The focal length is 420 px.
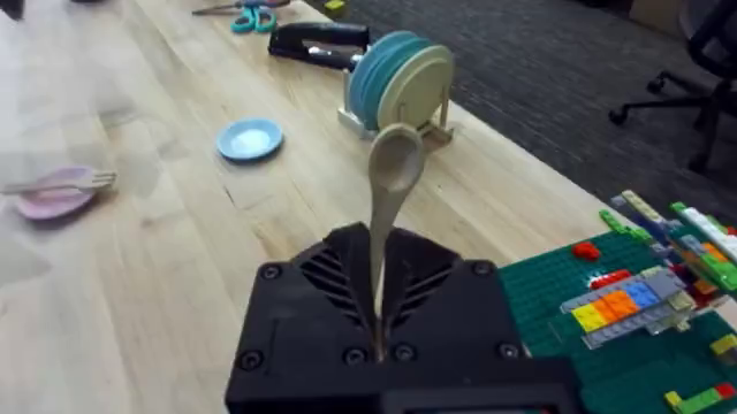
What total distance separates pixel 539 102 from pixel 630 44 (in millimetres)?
912

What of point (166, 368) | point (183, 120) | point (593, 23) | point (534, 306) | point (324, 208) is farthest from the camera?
point (593, 23)

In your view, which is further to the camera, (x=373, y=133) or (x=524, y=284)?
(x=373, y=133)

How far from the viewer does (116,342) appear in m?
0.340

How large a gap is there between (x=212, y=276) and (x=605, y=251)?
1.183ft

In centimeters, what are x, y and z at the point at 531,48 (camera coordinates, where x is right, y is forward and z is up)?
(93.0, 248.2, 90.0)

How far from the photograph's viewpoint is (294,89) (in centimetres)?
60.4

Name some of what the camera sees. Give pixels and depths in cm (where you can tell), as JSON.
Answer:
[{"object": "black stapler", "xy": [317, 41], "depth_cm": 63.6}, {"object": "wooden fork", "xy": [70, 182], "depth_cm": 45.7}, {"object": "wooden spoon", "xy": [395, 167]}]

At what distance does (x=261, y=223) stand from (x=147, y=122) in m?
0.257

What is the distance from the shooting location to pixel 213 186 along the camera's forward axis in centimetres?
46.5

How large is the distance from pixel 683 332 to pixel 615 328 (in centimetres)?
11.2

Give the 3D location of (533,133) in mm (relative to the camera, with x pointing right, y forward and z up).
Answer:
(735, 1935, 309)

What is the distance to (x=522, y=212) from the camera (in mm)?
430

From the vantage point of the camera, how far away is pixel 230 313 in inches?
14.05

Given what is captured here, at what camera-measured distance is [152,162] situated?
1.627 ft

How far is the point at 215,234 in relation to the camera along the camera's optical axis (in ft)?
1.374

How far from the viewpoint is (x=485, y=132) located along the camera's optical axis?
1.715 ft
